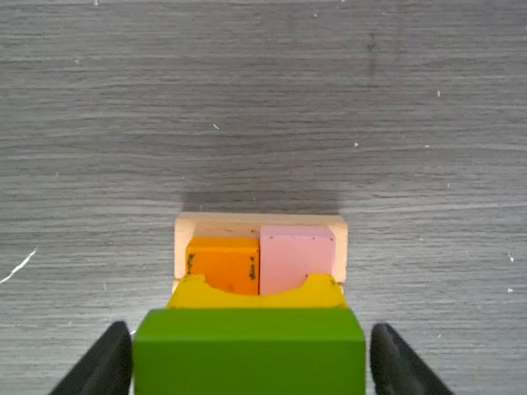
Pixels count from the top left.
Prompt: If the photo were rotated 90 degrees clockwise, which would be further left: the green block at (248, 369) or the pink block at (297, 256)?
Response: the green block

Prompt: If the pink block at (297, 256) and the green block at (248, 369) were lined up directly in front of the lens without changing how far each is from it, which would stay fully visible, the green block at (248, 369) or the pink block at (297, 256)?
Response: the green block

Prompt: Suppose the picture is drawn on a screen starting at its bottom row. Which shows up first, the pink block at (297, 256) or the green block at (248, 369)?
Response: the green block

